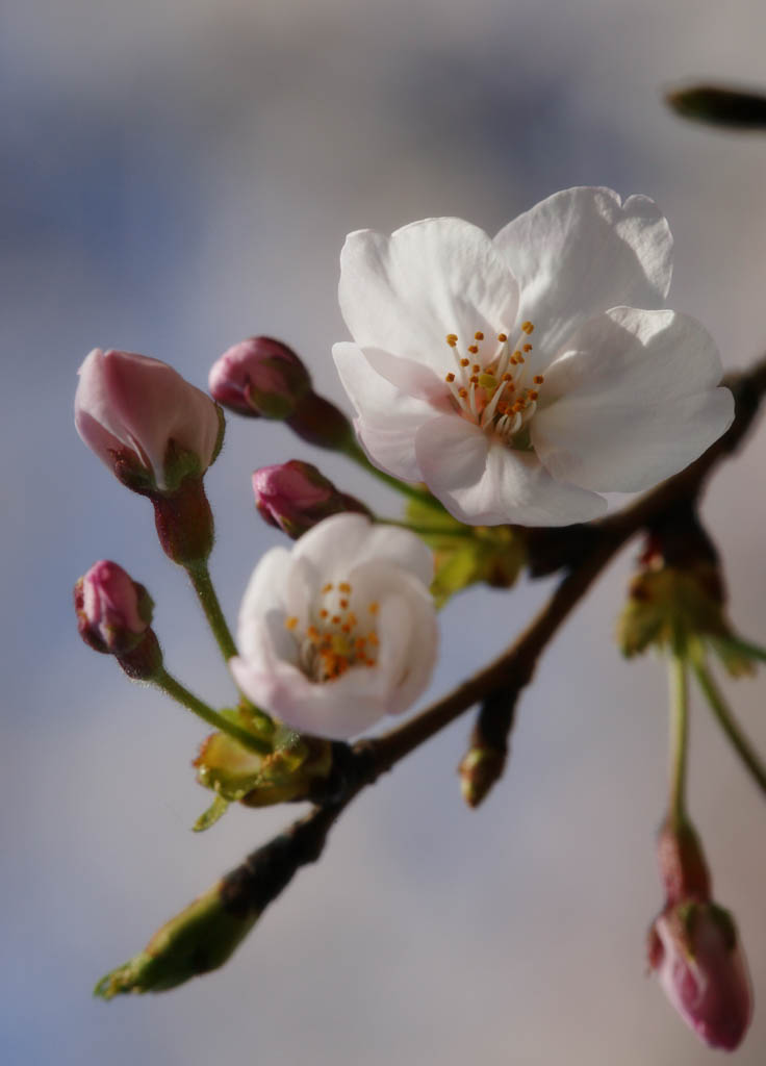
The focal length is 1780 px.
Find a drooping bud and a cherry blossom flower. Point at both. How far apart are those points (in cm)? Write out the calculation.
Drooping bud: pixel (696, 943), depth ~ 14.5 cm
Cherry blossom flower: pixel (529, 357), depth ~ 13.7 cm
Gap across the image ~ 4.9 cm
Depth gap = 14.5 - 13.7 = 0.8 cm
Distance = sqrt(gap across the image**2 + depth gap**2) = sqrt(4.9**2 + 0.8**2) = 5.0 cm
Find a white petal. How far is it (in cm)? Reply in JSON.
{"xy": [631, 401], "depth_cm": 12.9}
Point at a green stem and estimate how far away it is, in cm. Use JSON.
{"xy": [678, 739], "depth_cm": 16.3}
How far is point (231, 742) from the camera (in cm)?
12.5
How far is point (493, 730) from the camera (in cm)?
14.3
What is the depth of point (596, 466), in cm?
12.8
